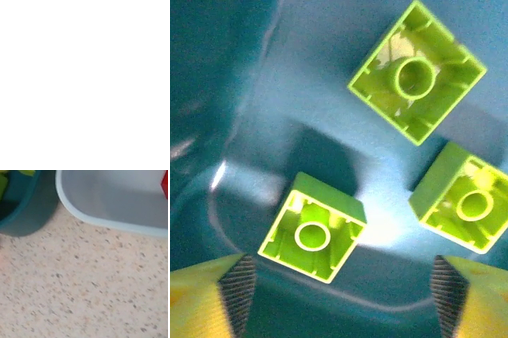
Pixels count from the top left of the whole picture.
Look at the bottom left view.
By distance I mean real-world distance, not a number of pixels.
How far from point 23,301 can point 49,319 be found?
37 mm

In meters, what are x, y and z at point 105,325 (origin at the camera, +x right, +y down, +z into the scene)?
(0.019, 0.065, 0.284)

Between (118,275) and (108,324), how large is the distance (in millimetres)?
45

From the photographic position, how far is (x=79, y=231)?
31.6cm

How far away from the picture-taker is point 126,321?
278mm

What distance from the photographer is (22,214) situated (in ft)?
0.898

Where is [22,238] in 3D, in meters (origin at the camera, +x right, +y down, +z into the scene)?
(-0.068, -0.017, 0.342)

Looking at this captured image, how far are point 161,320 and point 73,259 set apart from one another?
3.92 inches

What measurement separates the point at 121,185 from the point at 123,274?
8.5cm

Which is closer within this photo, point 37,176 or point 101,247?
point 37,176

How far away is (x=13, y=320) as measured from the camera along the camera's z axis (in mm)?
322

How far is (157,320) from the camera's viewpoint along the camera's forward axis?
268mm

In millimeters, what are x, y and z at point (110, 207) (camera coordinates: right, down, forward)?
(24, -44, 307)

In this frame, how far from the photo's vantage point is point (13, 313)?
32.4 cm

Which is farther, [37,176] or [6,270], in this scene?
[6,270]

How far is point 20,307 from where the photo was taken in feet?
1.058

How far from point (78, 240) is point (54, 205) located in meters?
0.044

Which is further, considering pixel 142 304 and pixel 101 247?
pixel 101 247

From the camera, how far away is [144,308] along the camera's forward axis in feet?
0.902

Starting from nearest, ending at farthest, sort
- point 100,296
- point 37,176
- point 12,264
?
point 37,176, point 100,296, point 12,264

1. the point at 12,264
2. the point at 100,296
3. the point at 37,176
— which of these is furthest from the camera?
the point at 12,264

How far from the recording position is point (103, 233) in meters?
0.306

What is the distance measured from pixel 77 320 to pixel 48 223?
107 millimetres
